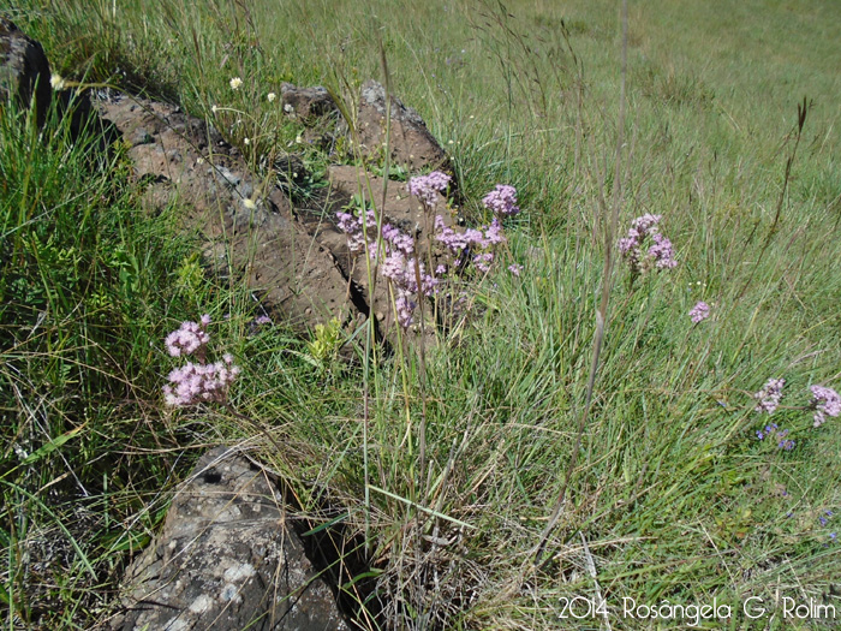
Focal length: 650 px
1. Find which of the flowering plant at x=197, y=371 and the rock outcrop at x=231, y=209 lies farther from the camera.
the rock outcrop
2. What's the minimum gripper opening that fits around the flowering plant at x=197, y=371?
approx. 0.087 meters
